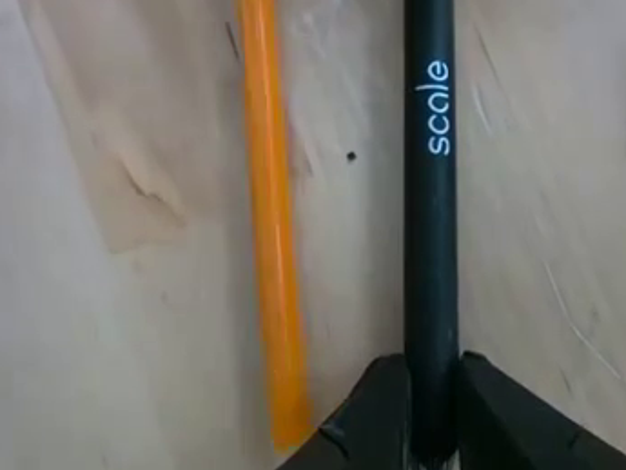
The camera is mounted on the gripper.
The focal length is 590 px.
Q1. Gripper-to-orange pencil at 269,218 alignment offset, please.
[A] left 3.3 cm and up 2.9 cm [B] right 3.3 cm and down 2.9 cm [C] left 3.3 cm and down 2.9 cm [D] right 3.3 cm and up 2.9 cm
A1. [A]

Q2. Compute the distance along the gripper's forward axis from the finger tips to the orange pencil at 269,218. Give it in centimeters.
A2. 1.3 cm

